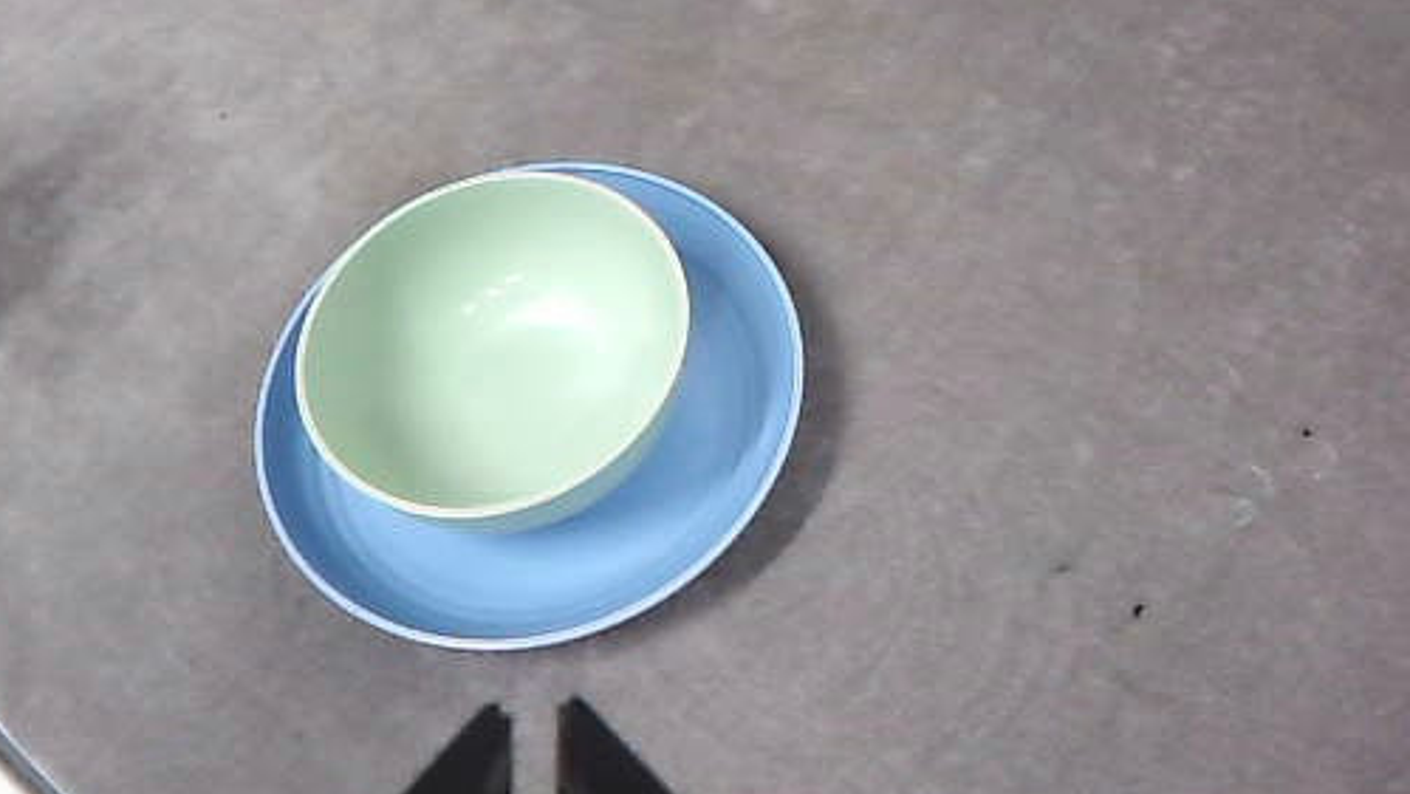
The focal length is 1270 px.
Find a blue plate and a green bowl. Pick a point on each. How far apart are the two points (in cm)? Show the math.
Blue plate: pixel (445, 586), depth ≈ 44.4 cm
Green bowl: pixel (495, 337), depth ≈ 48.2 cm
Difference in the image plane ≈ 9.2 cm
Depth difference = 48.2 − 44.4 = 3.8 cm
Total distance = √(difference in the image plane² + depth difference²) = √(9.2² + 3.8²) = 10.0 cm
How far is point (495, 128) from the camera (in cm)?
55.1
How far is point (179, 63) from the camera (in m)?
0.620
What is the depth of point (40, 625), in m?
0.482
